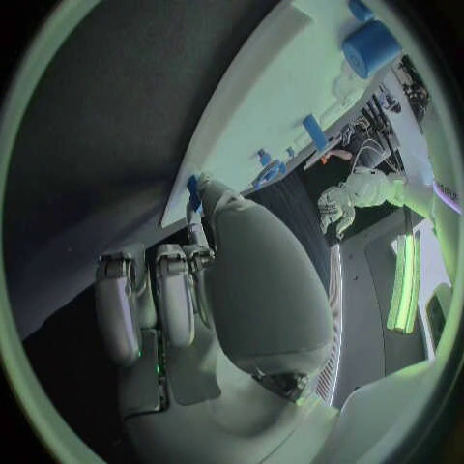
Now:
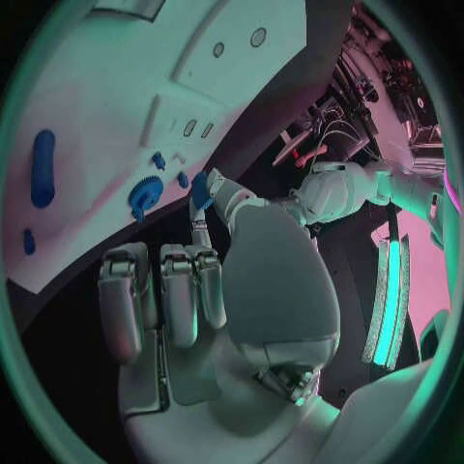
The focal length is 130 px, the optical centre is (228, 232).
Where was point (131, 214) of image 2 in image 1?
[252, 182]
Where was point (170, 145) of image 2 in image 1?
[297, 145]
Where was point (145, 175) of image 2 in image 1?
[278, 157]
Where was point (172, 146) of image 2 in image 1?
[296, 145]
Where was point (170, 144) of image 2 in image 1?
[299, 144]
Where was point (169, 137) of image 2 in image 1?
[302, 141]
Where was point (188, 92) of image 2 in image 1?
[320, 123]
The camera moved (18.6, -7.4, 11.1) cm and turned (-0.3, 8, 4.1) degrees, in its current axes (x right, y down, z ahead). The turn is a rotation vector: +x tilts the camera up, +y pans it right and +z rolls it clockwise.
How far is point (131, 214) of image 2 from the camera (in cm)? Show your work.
Same point in image 1: (252, 182)
Lens distortion: too large to triangulate
Depth by eye ≈ 20.0 cm
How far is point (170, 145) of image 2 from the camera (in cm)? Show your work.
Same point in image 1: (297, 145)
Lens distortion: too large to triangulate
Depth by eye ≈ 14.9 cm
